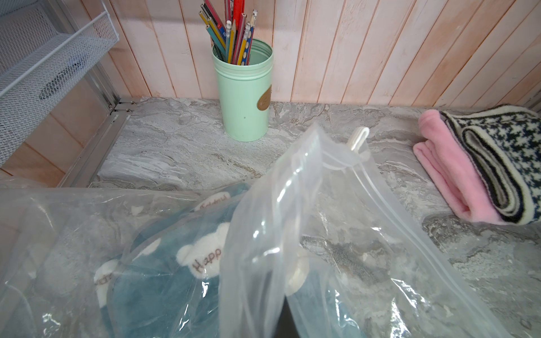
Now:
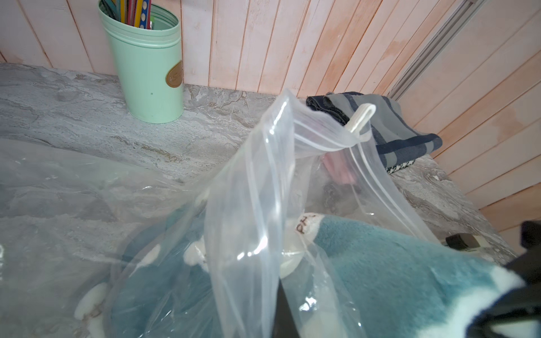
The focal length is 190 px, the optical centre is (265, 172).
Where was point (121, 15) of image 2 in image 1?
[228, 57]
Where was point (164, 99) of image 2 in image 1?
[254, 121]
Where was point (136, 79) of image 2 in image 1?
[234, 106]
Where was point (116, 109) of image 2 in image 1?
[216, 129]
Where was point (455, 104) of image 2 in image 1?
out of view
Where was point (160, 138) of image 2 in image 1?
[248, 156]
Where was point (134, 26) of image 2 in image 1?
[237, 64]
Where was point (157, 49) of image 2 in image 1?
[253, 80]
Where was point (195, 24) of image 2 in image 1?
[284, 46]
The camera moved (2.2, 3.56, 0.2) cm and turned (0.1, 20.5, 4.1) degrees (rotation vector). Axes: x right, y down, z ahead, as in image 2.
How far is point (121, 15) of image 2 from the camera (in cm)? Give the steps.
In image 1: (228, 57)
Lens distortion: small, but non-square pixels can throw off triangulation
Depth ~ 24.6 cm
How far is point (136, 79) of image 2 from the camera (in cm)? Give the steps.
In image 1: (234, 106)
Lens distortion: small
Corrected for the turn = (234, 106) rotated by (-0.1, -20.5, -4.1) degrees = (151, 102)
Shift in y = 102 - 79 = 23 px
Pixels from centre = 102 - 172 = -70 px
Depth = (focal length * move down - pixels from centre * move ahead) / shift = (190 * 3.56 - (-70) * 0.2) / 23 = (676.4 - (-14)) / 23 = 690.4 / 23 = 30.0 cm
